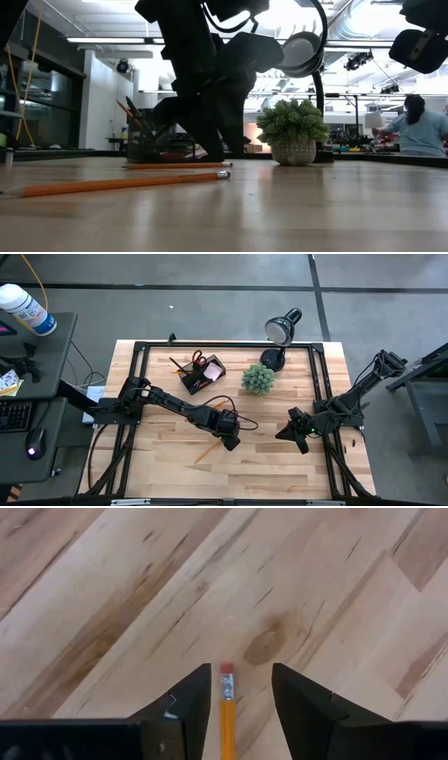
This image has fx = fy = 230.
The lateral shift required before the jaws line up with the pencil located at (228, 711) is 0.9 cm left.
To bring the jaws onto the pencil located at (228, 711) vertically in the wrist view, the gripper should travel 2.8 cm down.
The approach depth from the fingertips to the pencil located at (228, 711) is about 0.9 cm.
